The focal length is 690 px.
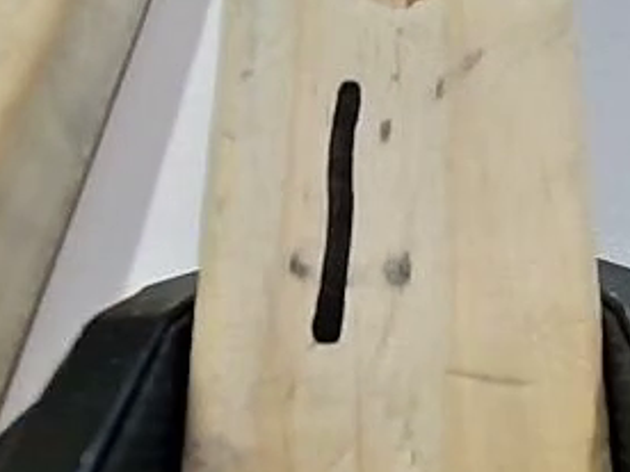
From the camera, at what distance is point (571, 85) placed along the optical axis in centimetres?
8.2

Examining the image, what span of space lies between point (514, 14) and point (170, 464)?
0.067 meters

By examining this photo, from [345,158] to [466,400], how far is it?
1.24 inches

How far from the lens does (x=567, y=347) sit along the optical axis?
0.070 meters

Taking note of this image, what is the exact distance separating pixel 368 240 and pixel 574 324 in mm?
24

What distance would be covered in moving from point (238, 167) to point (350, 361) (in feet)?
0.089

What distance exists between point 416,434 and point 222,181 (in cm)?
3.7

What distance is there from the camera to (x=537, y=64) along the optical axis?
0.084 metres

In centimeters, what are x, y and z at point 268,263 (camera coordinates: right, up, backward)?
(-0.5, -0.3, -7.9)

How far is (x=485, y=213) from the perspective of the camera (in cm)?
7.8

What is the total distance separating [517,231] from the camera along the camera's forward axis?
0.251 feet

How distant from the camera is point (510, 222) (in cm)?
7.7

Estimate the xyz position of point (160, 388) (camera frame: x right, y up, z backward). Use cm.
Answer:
(-1.5, -1.6, -7.2)

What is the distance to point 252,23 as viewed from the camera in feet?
0.303

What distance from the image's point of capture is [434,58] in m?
0.087

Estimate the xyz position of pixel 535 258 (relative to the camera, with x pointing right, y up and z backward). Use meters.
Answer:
(0.024, -0.003, -0.075)

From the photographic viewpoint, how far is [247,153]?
0.085 m

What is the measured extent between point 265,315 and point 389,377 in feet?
0.050
